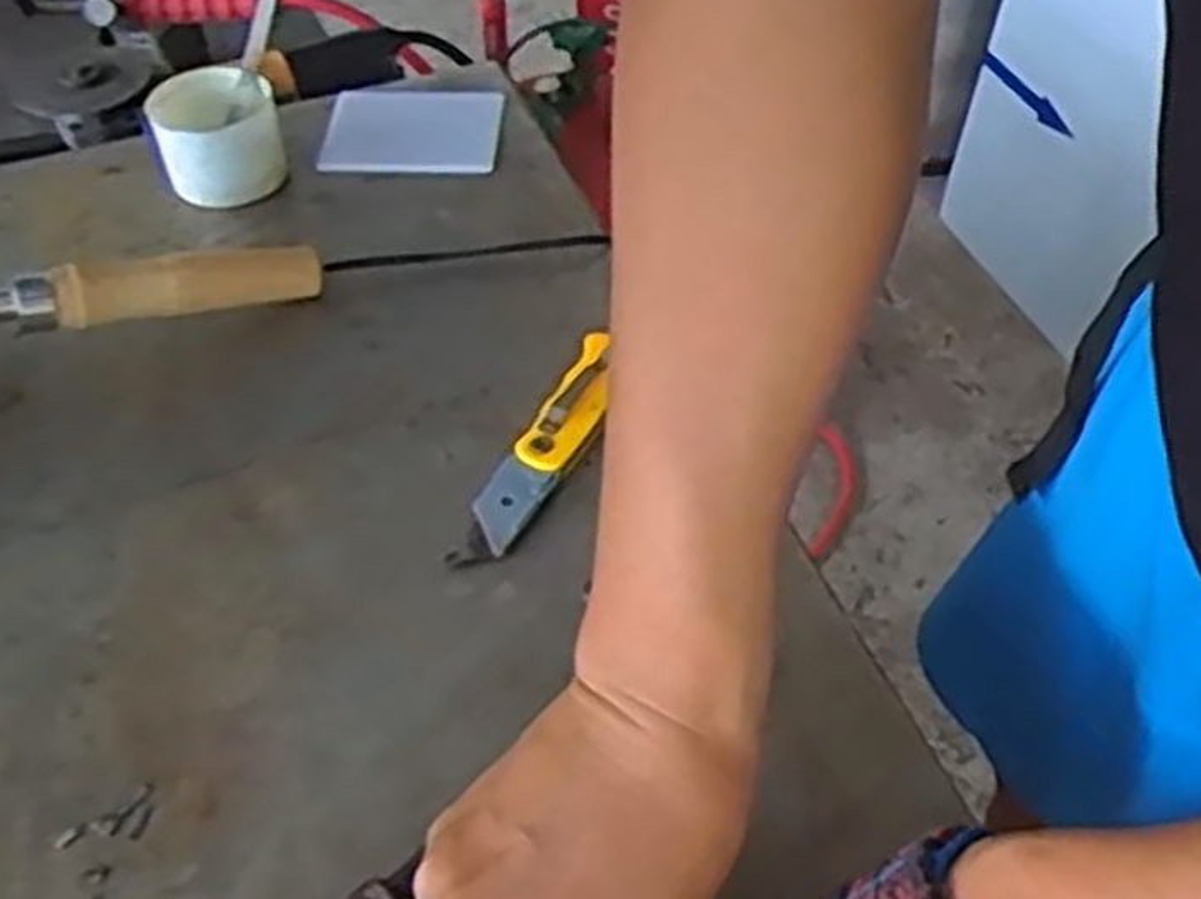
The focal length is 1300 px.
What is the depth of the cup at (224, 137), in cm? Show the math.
Edge pixels: (198, 68), (236, 208)
Physical size across the view ≈ 8.2 cm
Size in the image = sqrt((236 - 198)^2 + (208 - 68)^2) = 145 px
Distance = focal length * physical size / size in the image = 1300 * 8.2 / 145 = 73.5 cm
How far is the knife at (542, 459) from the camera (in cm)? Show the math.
Edge pixels: (610, 339), (479, 534)
Physical size across the view ≈ 10.9 cm
Size in the image = sqrt((610 - 479)^2 + (534 - 339)^2) = 235 px
Distance = focal length * physical size / size in the image = 1300 * 10.9 / 235 = 60.3 cm
